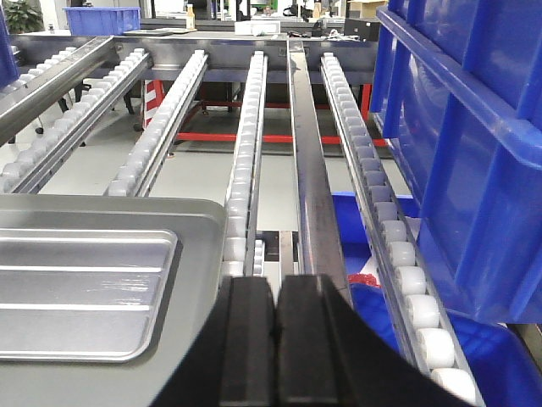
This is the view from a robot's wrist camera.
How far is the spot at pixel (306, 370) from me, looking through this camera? The estimated depth of the spot at pixel (306, 370) from the camera is 3.0 inches.
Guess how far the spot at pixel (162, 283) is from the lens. Looking through the camera, the spot at pixel (162, 283) is about 13.7 inches away.
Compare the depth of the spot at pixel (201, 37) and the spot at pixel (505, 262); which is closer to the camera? Comparing how far the spot at pixel (201, 37) and the spot at pixel (505, 262) are from the camera, the nearer is the spot at pixel (505, 262).
